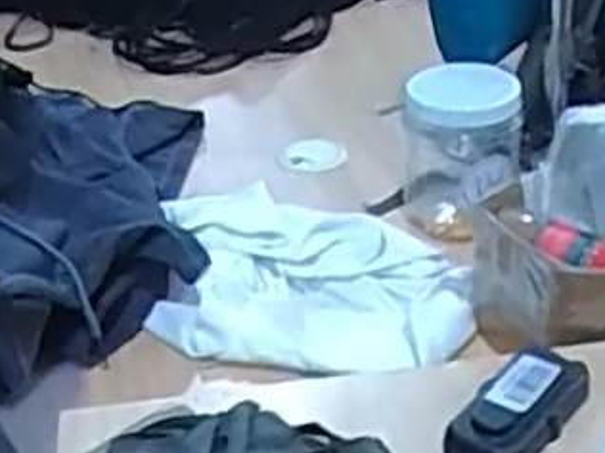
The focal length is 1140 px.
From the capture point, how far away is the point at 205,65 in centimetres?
132.1

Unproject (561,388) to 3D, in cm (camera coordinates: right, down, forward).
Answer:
(15.6, 9.8, 69.2)

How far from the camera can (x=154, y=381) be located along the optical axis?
82.3 centimetres

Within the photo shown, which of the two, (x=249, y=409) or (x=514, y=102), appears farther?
(x=514, y=102)

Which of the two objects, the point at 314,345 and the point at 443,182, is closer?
the point at 314,345

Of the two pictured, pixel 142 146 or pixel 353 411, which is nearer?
pixel 353 411

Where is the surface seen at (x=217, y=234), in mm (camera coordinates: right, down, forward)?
(-69, 6, 919)

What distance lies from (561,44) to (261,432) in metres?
0.57

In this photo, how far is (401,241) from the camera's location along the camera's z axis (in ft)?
3.01

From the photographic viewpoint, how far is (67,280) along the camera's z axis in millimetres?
835

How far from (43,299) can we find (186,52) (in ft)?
1.92

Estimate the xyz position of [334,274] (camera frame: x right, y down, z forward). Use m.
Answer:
(0.025, 0.038, 0.900)

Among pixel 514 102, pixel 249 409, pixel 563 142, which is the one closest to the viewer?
pixel 249 409

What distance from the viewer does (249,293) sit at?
0.88 metres

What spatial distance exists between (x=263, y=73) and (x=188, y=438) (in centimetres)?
69.6

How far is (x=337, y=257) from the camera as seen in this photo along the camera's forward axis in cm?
90.8

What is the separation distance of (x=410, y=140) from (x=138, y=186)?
0.23 metres

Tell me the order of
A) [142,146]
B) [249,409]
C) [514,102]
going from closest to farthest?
[249,409]
[514,102]
[142,146]

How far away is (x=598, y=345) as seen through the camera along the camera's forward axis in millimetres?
764

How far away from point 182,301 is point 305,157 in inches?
10.98

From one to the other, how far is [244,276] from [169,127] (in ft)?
0.98

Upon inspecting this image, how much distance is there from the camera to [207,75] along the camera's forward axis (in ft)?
4.29

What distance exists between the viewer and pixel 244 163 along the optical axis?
110.8cm
